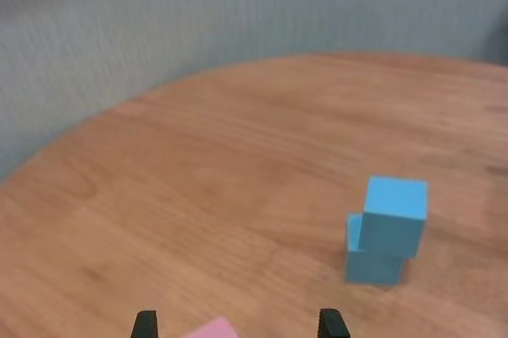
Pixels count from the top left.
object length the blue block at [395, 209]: 42 millimetres
